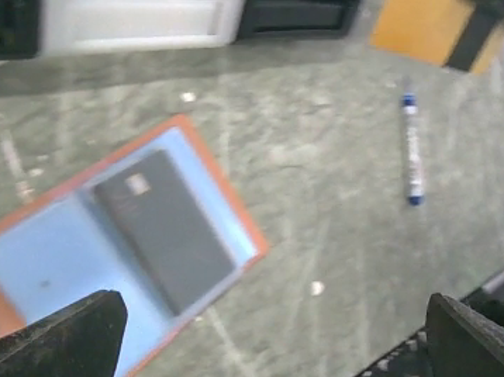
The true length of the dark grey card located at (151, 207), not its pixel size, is 9 centimetres.
